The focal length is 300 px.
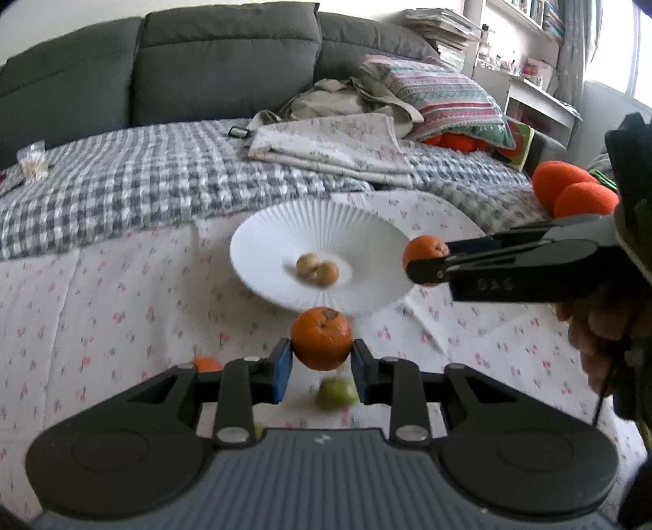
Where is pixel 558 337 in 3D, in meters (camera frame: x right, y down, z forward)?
(0.296, 0.081, 0.290)

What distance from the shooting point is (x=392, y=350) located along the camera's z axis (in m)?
0.283

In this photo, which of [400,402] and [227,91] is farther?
[227,91]

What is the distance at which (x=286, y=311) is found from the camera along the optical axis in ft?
1.018

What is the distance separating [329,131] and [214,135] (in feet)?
0.880

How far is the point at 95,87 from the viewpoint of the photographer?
1.933ft

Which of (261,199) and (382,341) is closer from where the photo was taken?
(382,341)

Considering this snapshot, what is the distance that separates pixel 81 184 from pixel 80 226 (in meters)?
0.087

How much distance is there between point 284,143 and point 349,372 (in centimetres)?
44.1

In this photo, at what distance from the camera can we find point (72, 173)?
1.301 feet

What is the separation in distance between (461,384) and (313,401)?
0.584 feet

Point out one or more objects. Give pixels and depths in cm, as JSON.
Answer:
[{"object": "checked blanket", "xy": [134, 183], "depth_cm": 39.2}, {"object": "green fruit", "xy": [335, 392], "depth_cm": 22.2}, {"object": "white ribbed plate", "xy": [281, 228], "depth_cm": 38.3}, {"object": "striped pillow", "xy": [439, 101], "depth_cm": 62.4}, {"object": "grey sofa", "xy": [228, 53], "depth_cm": 70.2}]

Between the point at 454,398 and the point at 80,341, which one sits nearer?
the point at 454,398

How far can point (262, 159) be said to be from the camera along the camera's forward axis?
49.3 centimetres

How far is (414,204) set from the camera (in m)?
0.495

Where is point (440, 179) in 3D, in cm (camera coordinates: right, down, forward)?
(23.5, -18.7, 55.0)

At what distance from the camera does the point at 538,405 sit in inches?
2.32

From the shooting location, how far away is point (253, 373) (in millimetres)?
104
